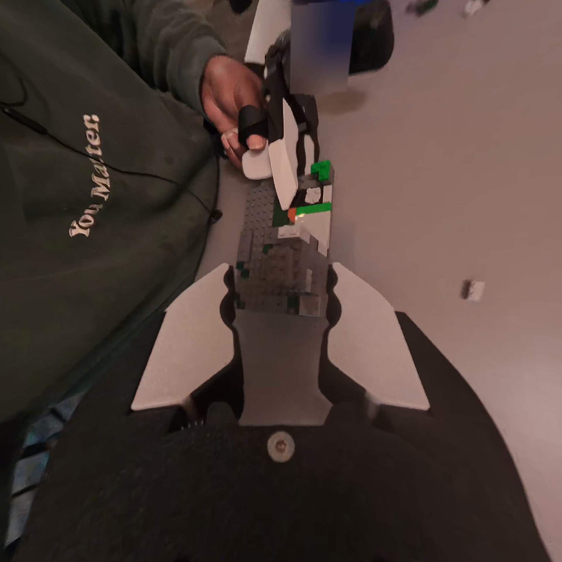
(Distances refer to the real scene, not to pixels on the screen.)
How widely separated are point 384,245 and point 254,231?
134 mm

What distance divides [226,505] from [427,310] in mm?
228

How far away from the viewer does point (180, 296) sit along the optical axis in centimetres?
10.0

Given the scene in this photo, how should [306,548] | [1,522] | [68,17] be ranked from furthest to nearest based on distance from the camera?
[68,17]
[1,522]
[306,548]

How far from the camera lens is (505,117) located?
0.695 ft

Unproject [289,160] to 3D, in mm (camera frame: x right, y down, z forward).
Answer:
(8, -104, 204)

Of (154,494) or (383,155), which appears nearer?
(154,494)

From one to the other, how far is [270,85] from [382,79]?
0.532ft

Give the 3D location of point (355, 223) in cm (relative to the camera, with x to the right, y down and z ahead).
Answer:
(8.2, -6.3, 26.0)

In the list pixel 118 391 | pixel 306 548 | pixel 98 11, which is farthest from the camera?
pixel 98 11

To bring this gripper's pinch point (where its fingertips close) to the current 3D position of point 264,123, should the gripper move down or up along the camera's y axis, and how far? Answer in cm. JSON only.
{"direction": "up", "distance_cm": 13.2}

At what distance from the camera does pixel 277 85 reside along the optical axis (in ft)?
0.654

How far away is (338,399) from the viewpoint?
72 millimetres

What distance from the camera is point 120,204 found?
254 mm

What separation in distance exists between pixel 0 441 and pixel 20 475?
2.839 metres

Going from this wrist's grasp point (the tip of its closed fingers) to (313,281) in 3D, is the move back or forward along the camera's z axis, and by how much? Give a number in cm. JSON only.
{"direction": "forward", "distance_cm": 2.5}

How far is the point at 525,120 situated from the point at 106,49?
1.392 ft

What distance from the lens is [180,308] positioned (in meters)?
0.093

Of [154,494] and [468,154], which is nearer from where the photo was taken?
[154,494]

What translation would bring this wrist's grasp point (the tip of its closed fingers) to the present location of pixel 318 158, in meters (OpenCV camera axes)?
(0.041, -0.129, 0.120)

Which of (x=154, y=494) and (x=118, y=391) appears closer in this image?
(x=154, y=494)

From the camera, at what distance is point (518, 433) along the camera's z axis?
17.8cm

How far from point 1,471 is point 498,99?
0.550m

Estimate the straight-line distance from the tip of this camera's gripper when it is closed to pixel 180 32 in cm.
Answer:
32.1

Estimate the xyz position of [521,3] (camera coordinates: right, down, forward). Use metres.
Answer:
(0.224, -0.259, 0.220)

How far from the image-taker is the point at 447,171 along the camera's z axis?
227 millimetres

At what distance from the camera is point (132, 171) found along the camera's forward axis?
0.854 ft
